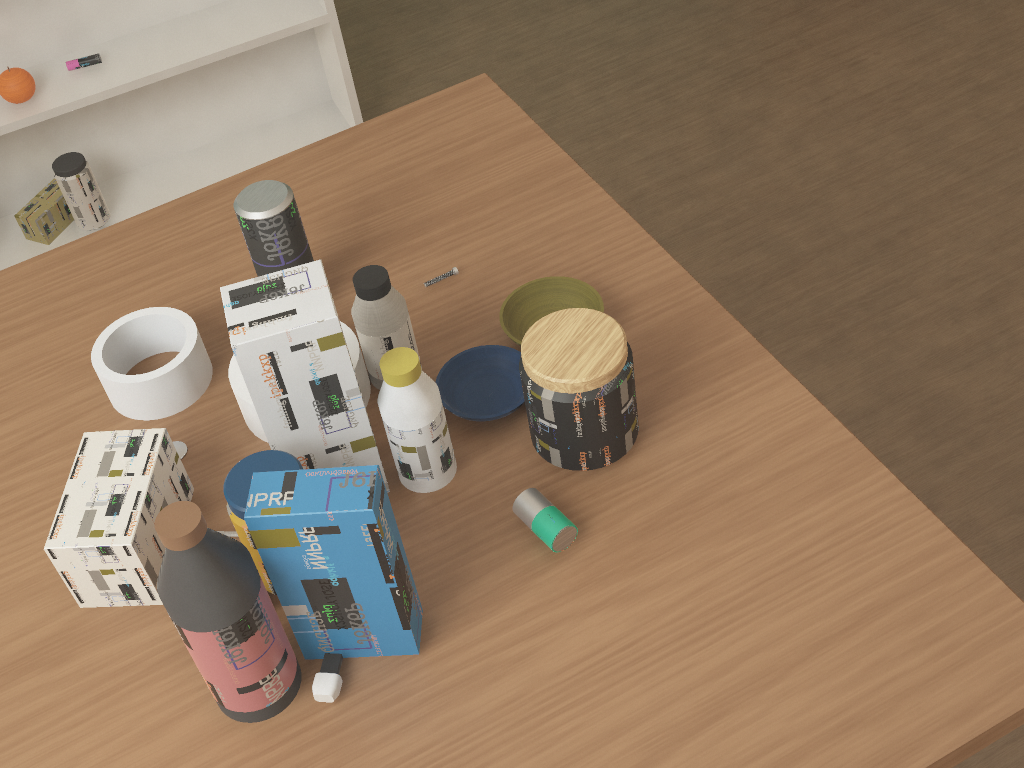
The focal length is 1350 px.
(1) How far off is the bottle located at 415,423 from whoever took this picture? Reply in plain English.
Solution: The camera sees the bottle located at 415,423 at a depth of 1.036 meters.
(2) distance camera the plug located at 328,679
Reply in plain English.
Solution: Relative to the camera, the plug located at 328,679 sits at a depth of 0.969 meters.
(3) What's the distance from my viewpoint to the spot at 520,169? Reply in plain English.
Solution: The distance between the camera and the spot at 520,169 comes out to 1.376 meters.
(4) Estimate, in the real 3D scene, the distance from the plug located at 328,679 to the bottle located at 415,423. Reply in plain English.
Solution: The direct distance between the plug located at 328,679 and the bottle located at 415,423 works out to 0.202 meters.
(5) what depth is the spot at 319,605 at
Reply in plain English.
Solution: From the lens, the spot at 319,605 is about 0.946 meters away.
